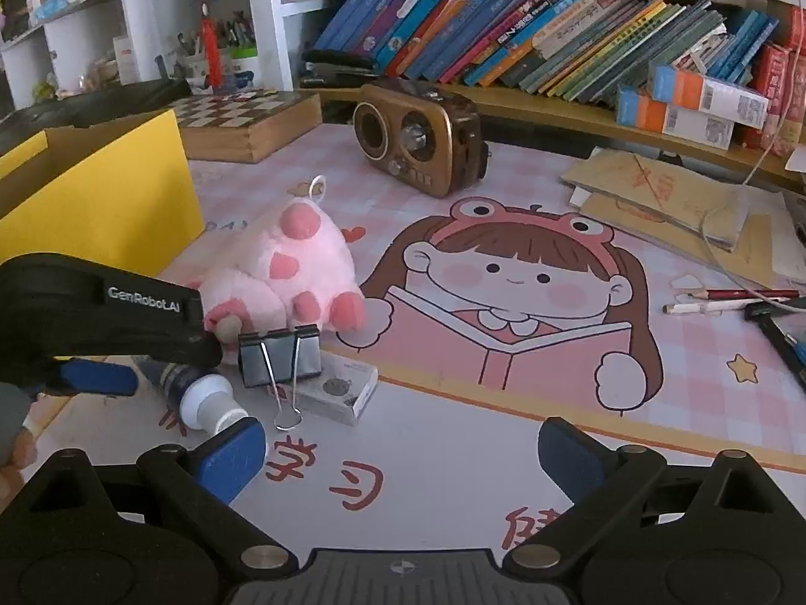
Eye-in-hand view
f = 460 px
Before I do anything, I need to know how wide the small white box at pixel 339,394 is. [inches] About 1.3 inches.
closer to camera: the small white box at pixel 339,394 or the chessboard box at pixel 229,134? The small white box.
Of the brown retro radio at pixel 418,132 and the large binder clip at pixel 284,355, which lies nearer to the camera? The large binder clip.
